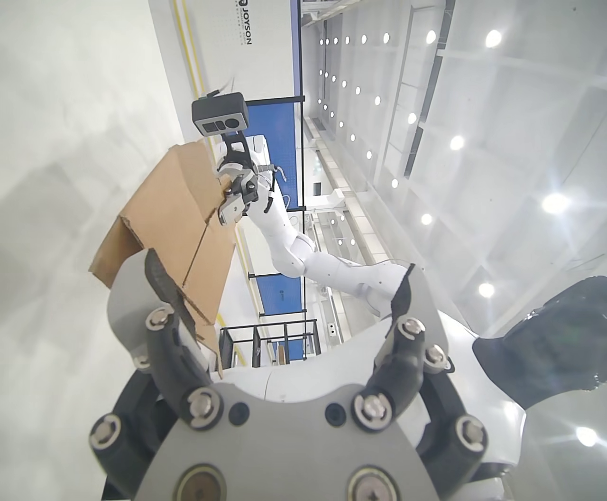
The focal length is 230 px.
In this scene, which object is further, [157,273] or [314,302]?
[314,302]

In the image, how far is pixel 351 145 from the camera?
22.258ft

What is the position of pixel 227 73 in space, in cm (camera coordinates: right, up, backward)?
(-65.3, 190.7, -230.2)

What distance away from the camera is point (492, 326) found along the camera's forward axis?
3.814 meters

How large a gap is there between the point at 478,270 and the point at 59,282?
5.259 m

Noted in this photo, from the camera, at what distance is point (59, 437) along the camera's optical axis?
0.188 metres

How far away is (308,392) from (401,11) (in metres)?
6.940

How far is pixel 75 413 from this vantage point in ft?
0.691

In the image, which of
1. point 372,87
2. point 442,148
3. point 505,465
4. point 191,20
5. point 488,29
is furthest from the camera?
point 372,87

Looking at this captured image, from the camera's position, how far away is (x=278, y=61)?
2.264 meters

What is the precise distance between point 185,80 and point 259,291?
3.477m

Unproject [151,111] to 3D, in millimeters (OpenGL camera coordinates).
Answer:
(-258, 268, -407)

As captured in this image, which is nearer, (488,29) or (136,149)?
(136,149)

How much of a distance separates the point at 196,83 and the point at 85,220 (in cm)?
284.2

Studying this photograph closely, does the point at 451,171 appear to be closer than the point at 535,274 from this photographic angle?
No

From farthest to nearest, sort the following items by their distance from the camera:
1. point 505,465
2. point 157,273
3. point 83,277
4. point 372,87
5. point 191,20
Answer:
point 372,87, point 191,20, point 505,465, point 83,277, point 157,273

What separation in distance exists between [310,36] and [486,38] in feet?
16.323

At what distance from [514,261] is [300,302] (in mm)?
3720

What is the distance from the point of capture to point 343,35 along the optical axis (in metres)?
6.014

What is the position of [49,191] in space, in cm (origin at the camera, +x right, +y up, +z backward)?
(-23.6, 6.2, -20.6)

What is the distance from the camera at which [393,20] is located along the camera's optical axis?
14.799 ft

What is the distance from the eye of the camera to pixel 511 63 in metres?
2.880

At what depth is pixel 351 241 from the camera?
6400 mm
